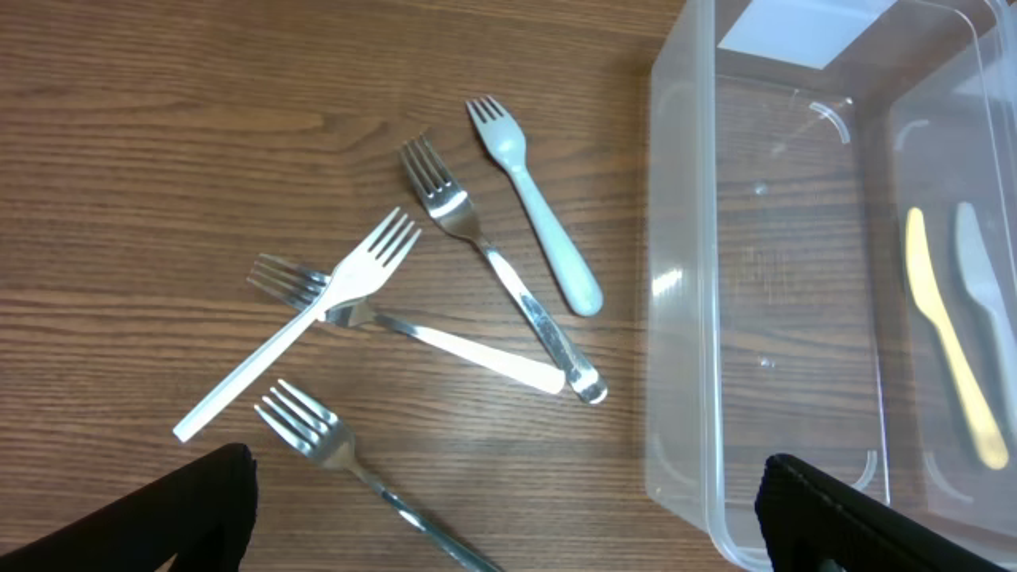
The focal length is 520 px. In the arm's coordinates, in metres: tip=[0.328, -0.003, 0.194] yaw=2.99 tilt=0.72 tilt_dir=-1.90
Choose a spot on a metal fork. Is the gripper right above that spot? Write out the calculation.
Metal fork: at (442, 196)
Going straight down, the gripper lands at: (452, 433)
Gap right in the image ≈ -0.012 m
Gap up in the image ≈ 0.140 m
Image right, in the arm's axes = (cos(yaw), sin(yaw)) = (cos(2.99), sin(2.99)) = (-0.989, 0.151)
Image up, in the arm's axes = (-sin(yaw), cos(yaw)) = (-0.151, -0.989)
Move = gap right * image right + gap up * image up = -0.012 * (-0.989, 0.151) + 0.140 * (-0.151, -0.989) = (-0.009, -0.140) m
Goal = tip + move = (0.328, -0.003) + (-0.009, -0.140) = (0.319, -0.143) m
Distance to move = sqrt((-0.009)^2 + (-0.140)^2) = 0.140 m
Lined up (within 0.02 m)? 0.140 >= 0.02, so no
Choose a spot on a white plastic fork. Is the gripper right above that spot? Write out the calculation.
White plastic fork: at (496, 126)
Going straight down, the gripper lands at: (452, 433)
Gap right in the image ≈ 0.020 m
Gap up in the image ≈ 0.188 m
Image right, in the arm's axes = (cos(yaw), sin(yaw)) = (cos(2.99), sin(2.99)) = (-0.989, 0.151)
Image up, in the arm's axes = (-sin(yaw), cos(yaw)) = (-0.151, -0.989)
Move = gap right * image right + gap up * image up = 0.020 * (-0.989, 0.151) + 0.188 * (-0.151, -0.989) = (-0.048, -0.183) m
Goal = tip + move = (0.328, -0.003) + (-0.048, -0.183) = (0.280, -0.186) m
Distance to move = sqrt((-0.048)^2 + (-0.183)^2) = 0.189 m
Lined up (within 0.02 m)? 0.189 >= 0.02, so no
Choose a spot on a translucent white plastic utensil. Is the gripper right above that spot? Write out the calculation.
Translucent white plastic utensil: at (973, 255)
Going straight down, the gripper lands at: (452, 433)
Gap right in the image ≈ 0.300 m
Gap up in the image ≈ 0.104 m
Image right, in the arm's axes = (cos(yaw), sin(yaw)) = (cos(2.99), sin(2.99)) = (-0.989, 0.151)
Image up, in the arm's axes = (-sin(yaw), cos(yaw)) = (-0.151, -0.989)
Move = gap right * image right + gap up * image up = 0.300 * (-0.989, 0.151) + 0.104 * (-0.151, -0.989) = (-0.312, -0.058) m
Goal = tip + move = (0.328, -0.003) + (-0.312, -0.058) = (0.016, -0.061) m
Distance to move = sqrt((-0.312)^2 + (-0.058)^2) = 0.317 m
Lined up (within 0.02 m)? 0.317 >= 0.02, so no
